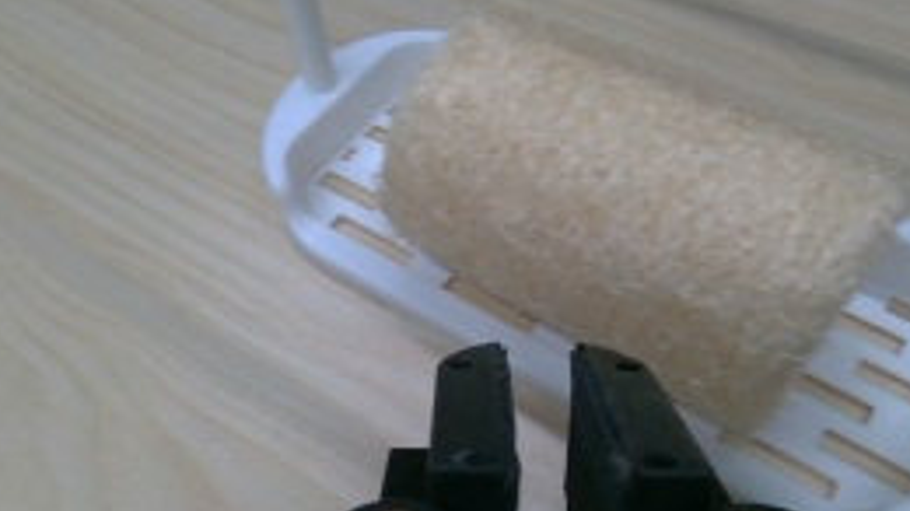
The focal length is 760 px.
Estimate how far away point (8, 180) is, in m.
0.190
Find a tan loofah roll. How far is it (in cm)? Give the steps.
Position in the image: (677, 225)
Edges: (423, 74), (834, 315)
Size in the image = √((834 − 423)² + (315 − 74)²) = 476 px
True size ≈ 7.6 cm
Depth = focal length × true size / size in the image = 760 × 7.6 / 476 = 12.1 cm
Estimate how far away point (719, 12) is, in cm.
20.8
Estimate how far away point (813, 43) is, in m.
0.199
